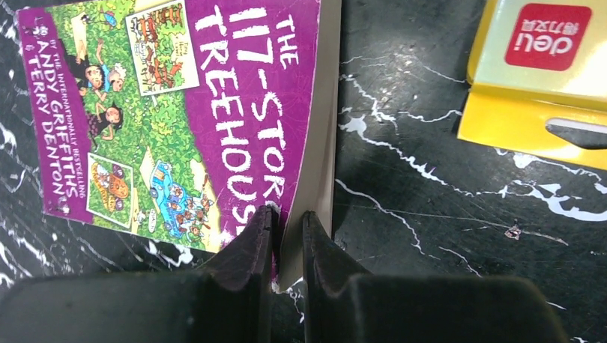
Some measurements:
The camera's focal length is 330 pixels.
The image puts point <141, 186> at a depth of 17.7 cm.
The 3D distance between point <528, 222> and point <316, 79> comes to 10.7 cm.
The camera is separated from point <316, 79> by 12.9 cm.
Ranking point <541, 207> and point <8, 179> by depth, the farther comes out as point <8, 179>.
Point <139, 202> has a depth from the camera of 18.0 cm.
Going straight from point <578, 210> to point <541, 207> covers 1.2 cm.
